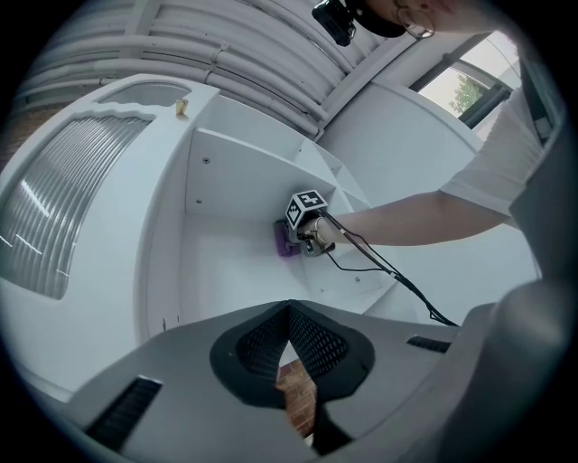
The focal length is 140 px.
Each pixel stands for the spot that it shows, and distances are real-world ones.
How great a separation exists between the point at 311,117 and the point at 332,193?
1.266 meters

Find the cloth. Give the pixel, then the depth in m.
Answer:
[284,240], 0.458 m

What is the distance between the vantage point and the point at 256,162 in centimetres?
26.4

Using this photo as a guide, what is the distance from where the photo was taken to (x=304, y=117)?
1122mm

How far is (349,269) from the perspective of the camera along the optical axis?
0.351 metres

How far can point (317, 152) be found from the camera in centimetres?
50.1

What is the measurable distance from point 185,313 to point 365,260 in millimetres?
444

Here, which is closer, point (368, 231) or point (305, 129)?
point (368, 231)

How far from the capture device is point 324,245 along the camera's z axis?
1.088 feet

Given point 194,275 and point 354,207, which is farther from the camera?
point 354,207

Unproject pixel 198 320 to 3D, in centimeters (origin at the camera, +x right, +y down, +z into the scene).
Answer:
(-20.0, 19.7, 23.7)

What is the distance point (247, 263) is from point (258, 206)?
170mm

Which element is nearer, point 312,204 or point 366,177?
point 312,204

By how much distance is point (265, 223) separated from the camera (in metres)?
0.483

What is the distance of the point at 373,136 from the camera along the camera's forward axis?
32.87 inches

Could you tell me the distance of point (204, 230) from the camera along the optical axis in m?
0.347

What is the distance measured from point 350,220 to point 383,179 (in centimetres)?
80.7

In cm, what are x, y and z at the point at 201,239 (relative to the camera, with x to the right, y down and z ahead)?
(-23.5, 2.1, 33.2)
